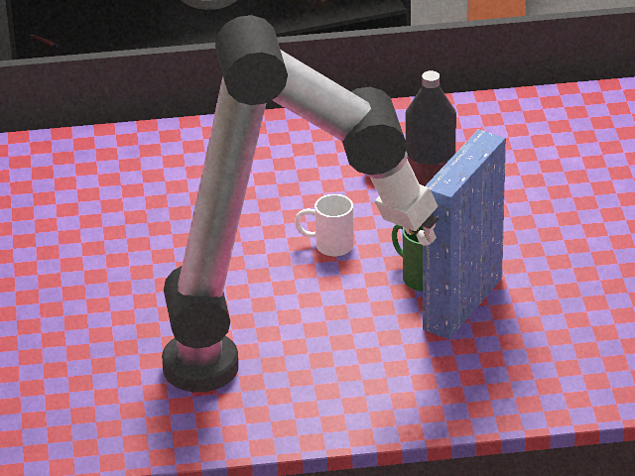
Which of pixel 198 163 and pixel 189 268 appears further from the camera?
pixel 198 163

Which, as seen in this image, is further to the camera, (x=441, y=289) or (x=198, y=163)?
(x=198, y=163)

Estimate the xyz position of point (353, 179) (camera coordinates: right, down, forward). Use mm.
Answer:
(66, -106, 4766)

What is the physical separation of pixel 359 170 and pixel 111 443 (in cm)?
60.4

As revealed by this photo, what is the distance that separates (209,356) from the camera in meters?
4.299

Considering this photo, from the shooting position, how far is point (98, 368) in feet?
14.318

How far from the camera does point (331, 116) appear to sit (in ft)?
13.259

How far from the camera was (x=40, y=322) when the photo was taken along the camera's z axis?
14.641 ft

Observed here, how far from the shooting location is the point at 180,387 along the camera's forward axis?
4310mm

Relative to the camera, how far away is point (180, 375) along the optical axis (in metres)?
4.295

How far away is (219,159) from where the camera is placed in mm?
4069

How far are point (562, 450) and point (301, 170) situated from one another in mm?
1078

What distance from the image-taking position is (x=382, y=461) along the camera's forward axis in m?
4.196

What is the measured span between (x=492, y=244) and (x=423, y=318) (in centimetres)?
17.6

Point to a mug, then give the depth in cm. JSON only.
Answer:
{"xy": [330, 224], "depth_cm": 454.8}

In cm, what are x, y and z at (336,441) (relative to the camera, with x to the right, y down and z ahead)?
(3.1, 32.7, 420.7)

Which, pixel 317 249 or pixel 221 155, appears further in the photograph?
pixel 317 249

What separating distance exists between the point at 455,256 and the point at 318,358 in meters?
0.289
